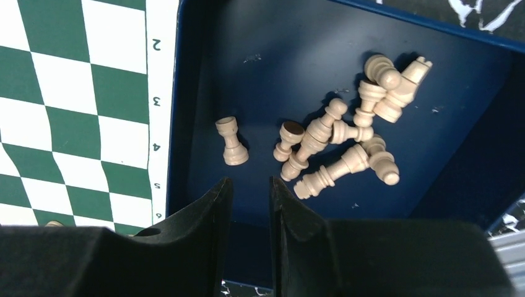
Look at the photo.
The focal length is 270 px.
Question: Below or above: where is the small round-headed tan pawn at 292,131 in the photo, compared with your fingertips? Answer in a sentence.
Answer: In the photo, the small round-headed tan pawn at 292,131 is above the fingertips.

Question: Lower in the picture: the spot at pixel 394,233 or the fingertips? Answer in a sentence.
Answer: In the picture, the spot at pixel 394,233 appears lower than the fingertips.

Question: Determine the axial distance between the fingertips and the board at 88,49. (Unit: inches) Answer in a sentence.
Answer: Along the gripper's pointing direction, the board at 88,49 lies ahead of the fingertips by 3 in.

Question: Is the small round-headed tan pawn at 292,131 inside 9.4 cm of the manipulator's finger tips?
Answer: Yes.

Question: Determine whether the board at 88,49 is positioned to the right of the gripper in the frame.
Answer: No.

